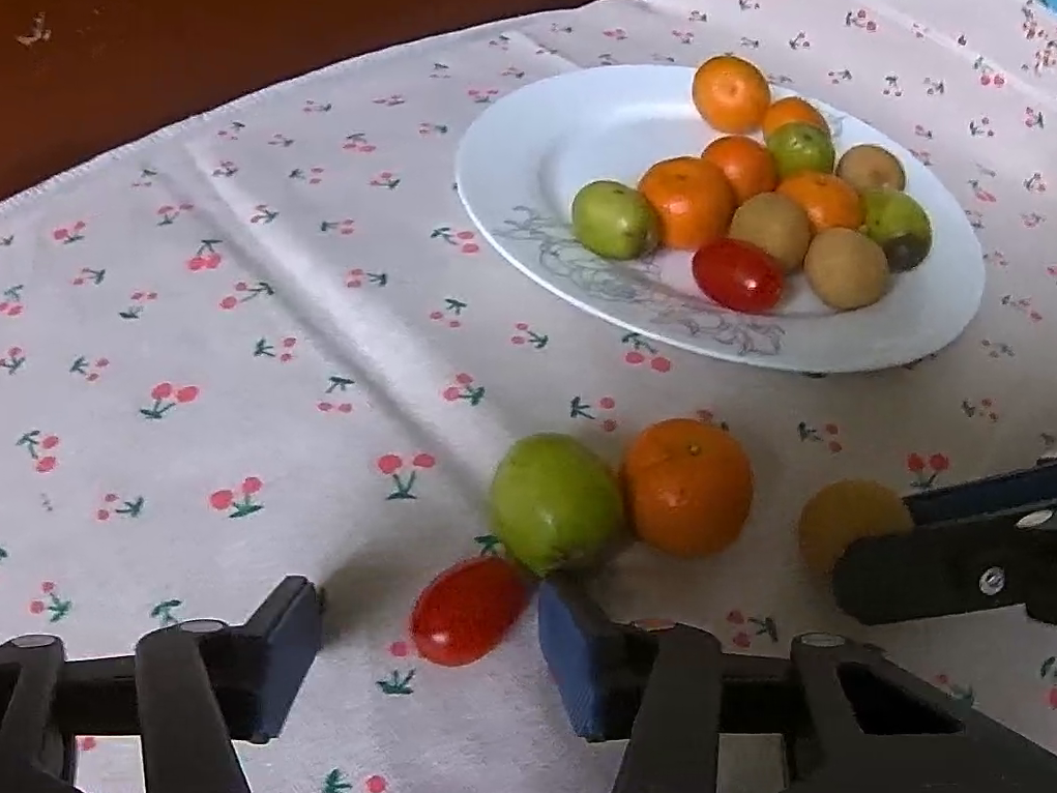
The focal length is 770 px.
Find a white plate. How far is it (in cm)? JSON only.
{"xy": [939, 323], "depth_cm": 21.3}
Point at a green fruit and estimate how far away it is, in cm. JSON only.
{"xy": [556, 502], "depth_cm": 16.1}
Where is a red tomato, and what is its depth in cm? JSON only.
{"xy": [468, 611], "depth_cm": 15.7}
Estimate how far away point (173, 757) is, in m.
0.07
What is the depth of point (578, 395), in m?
0.21
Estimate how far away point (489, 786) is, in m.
0.14
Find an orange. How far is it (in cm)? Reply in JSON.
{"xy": [687, 487], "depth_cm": 16.5}
